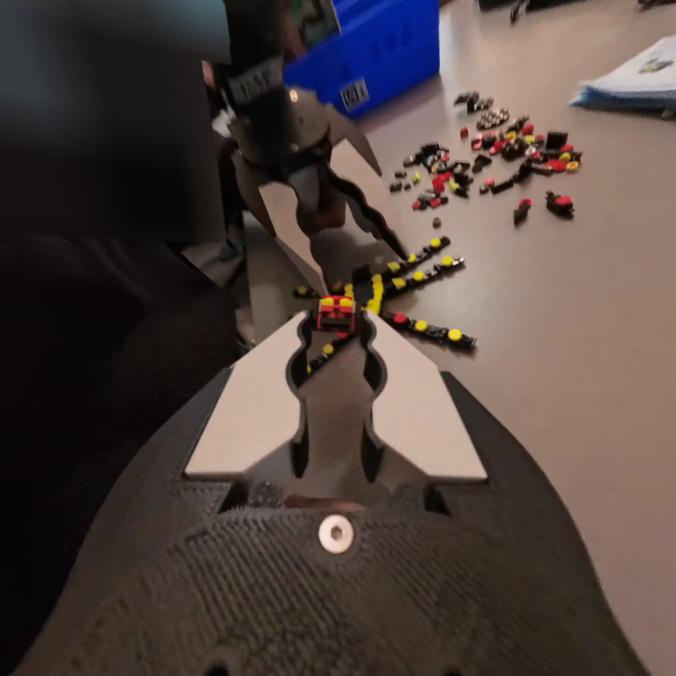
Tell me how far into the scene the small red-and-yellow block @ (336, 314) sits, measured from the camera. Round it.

6 inches, roughly.

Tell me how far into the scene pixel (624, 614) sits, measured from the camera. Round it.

4 inches, roughly.

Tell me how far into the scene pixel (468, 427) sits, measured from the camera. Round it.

3 inches, roughly.

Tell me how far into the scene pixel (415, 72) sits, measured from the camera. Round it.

17 inches, roughly.

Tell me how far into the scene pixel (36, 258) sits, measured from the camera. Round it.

8 inches, roughly.

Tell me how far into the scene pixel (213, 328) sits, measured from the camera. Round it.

11 inches, roughly.

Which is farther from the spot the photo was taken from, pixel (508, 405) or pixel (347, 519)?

Pixel (508, 405) is deeper.

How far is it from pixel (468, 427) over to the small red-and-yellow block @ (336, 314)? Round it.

Approximately 3 inches.

